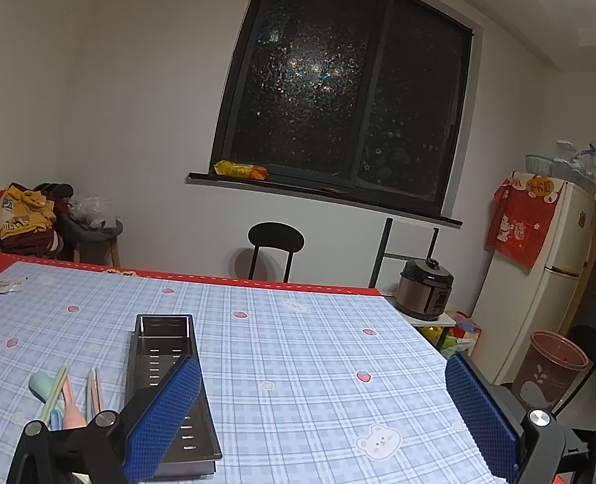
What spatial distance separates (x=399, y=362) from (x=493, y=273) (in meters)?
1.573

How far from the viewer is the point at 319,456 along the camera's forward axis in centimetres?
28.7

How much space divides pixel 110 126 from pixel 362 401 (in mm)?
1515

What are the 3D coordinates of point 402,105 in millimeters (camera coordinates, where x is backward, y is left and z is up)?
(-1581, -601, 823)

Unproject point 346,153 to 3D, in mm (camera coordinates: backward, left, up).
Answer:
(-1595, -260, 490)

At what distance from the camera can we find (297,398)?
0.386 m

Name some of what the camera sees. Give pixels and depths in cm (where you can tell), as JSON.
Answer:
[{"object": "black chair", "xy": [276, 236], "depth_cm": 131.1}, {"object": "rice cooker", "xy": [423, 288], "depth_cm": 134.9}, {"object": "long steel utensil tray", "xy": [166, 374]}]

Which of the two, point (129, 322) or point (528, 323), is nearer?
point (129, 322)

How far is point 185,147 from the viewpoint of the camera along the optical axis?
1.306 metres

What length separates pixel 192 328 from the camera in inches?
17.47

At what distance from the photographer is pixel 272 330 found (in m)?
0.557

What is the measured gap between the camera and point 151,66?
3.790ft

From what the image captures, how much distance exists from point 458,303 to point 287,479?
2.038 meters

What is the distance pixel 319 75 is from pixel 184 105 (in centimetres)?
71.0

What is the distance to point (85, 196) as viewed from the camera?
1.109 metres

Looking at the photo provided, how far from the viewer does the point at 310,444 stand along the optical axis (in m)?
0.304

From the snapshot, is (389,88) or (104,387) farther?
(389,88)

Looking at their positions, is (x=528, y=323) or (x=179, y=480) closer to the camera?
(x=179, y=480)
